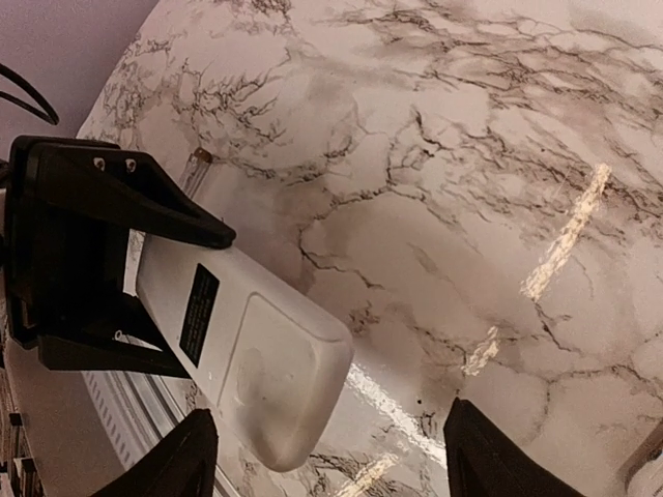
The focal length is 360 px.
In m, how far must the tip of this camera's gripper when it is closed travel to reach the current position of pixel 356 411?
0.079

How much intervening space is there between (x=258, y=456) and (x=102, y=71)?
2.157 ft

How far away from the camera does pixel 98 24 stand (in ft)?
1.459

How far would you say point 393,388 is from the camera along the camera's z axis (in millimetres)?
159

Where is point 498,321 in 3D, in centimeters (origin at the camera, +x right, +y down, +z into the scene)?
(7.6, 3.3, 14.1)

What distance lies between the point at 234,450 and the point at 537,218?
0.217 meters

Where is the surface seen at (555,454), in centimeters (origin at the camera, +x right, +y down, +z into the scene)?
(10.0, 8.9, 11.3)

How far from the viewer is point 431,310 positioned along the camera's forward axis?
158mm

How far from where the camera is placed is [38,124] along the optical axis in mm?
479

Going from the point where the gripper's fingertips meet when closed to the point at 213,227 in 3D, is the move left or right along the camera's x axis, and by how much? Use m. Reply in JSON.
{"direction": "left", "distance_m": 0.043}

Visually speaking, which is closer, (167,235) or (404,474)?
(167,235)

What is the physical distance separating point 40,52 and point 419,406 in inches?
27.64

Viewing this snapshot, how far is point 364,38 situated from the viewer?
0.681ft

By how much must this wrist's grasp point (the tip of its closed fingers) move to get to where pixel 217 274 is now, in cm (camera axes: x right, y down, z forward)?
(-3.9, -4.1, 2.7)

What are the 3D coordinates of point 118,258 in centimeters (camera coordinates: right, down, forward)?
(-11.2, 0.7, 17.3)

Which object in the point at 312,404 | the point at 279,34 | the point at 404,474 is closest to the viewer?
the point at 312,404

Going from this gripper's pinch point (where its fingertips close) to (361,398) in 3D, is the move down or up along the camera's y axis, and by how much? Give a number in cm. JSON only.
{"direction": "down", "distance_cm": 2.4}

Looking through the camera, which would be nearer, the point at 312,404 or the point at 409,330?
the point at 312,404

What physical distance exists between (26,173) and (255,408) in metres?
0.123

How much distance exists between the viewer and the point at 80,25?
0.426 meters

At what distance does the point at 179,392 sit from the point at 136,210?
0.172 m

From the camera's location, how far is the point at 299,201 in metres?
0.208

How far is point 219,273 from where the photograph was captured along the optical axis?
12.0 centimetres

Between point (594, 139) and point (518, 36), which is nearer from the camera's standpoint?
point (594, 139)

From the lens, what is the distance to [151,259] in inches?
6.27

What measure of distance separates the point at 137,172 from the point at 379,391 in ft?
0.504

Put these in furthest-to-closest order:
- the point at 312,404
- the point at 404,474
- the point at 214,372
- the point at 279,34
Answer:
the point at 279,34 > the point at 404,474 > the point at 214,372 > the point at 312,404
